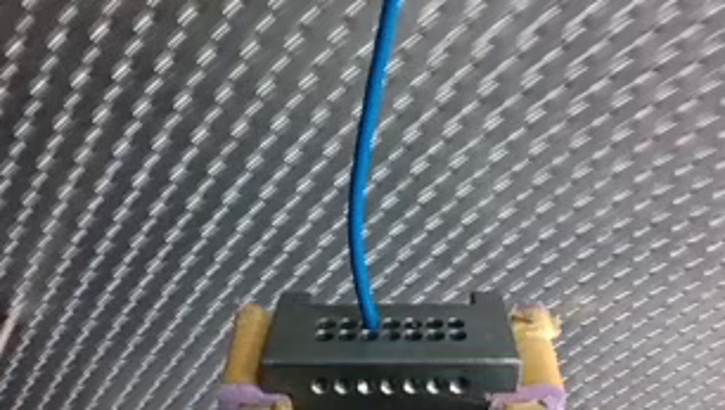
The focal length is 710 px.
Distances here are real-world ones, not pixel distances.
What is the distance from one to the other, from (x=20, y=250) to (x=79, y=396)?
0.138m

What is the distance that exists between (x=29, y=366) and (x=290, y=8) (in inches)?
11.98

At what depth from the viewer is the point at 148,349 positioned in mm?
451

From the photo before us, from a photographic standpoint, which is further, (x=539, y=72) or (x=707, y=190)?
(x=707, y=190)

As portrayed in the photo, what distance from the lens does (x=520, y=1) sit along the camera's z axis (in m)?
0.300

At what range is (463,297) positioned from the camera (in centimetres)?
41.8

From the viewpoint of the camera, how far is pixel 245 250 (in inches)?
15.47

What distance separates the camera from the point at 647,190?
36.5 cm

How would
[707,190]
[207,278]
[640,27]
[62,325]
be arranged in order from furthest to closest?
[62,325], [207,278], [707,190], [640,27]

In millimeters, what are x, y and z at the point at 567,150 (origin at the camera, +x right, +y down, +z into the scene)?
(101, -27, 349)

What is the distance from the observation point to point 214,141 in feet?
1.138

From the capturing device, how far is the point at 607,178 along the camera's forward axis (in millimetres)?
360

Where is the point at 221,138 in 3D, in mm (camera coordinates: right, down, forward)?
(-67, -32, 345)

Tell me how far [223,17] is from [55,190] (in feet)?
0.445

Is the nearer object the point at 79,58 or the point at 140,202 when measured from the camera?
the point at 79,58

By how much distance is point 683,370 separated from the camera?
0.463 m

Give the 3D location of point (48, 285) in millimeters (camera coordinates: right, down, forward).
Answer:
(-179, 46, 413)

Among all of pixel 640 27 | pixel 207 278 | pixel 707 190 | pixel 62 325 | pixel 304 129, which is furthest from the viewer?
pixel 62 325

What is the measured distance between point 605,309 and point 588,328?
1.9 cm

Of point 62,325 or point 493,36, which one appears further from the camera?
point 62,325

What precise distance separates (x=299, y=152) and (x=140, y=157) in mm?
77

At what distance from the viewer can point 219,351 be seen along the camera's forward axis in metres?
0.452

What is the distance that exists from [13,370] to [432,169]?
1.005ft
